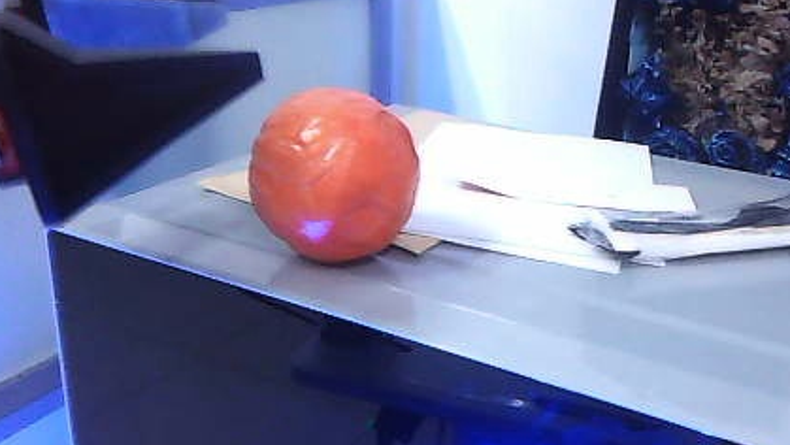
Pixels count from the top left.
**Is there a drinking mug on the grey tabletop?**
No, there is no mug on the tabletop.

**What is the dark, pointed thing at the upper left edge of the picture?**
Probably a gripper jaw

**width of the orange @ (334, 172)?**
7.4 cm

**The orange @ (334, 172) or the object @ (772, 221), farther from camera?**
the object @ (772, 221)

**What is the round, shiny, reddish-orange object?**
It is a ball-shaped object that looks like an orange.

